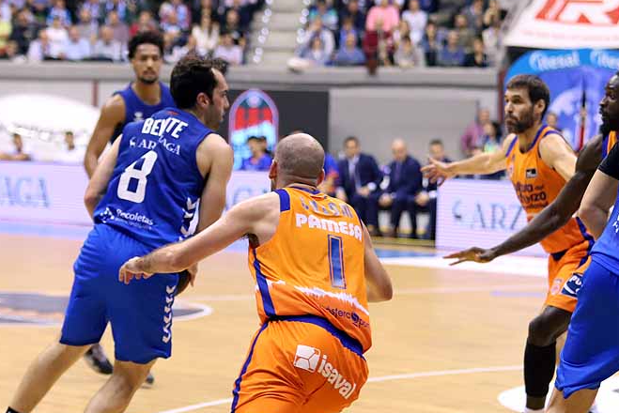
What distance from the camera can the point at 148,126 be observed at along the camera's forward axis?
22.4 ft

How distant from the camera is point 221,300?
1453 centimetres

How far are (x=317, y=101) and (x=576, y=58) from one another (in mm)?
4557

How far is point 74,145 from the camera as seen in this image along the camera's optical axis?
1000 inches

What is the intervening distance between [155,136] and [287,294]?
5.58 feet

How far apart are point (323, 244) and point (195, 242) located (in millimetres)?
472

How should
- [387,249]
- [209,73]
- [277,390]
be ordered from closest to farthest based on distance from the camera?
[277,390]
[209,73]
[387,249]

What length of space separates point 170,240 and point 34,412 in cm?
241

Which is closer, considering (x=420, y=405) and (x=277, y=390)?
(x=277, y=390)

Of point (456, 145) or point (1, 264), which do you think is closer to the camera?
point (1, 264)

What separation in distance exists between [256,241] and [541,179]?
297cm

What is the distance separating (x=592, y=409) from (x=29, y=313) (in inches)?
245

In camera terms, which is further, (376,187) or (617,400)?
(376,187)

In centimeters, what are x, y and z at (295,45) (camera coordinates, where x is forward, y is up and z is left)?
(2750, 300, 26)

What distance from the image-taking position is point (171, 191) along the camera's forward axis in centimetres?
682

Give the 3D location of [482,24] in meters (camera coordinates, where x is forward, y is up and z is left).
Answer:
(25.60, 3.14, -2.99)

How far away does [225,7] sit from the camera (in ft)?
90.9

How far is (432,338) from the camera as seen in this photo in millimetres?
12214

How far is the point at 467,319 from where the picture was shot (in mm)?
13465

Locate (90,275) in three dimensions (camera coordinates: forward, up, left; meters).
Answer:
(6.64, -0.31, 0.99)

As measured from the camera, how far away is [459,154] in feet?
82.0

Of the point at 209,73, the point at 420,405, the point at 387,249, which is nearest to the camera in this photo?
the point at 209,73

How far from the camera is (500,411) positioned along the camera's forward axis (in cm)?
904
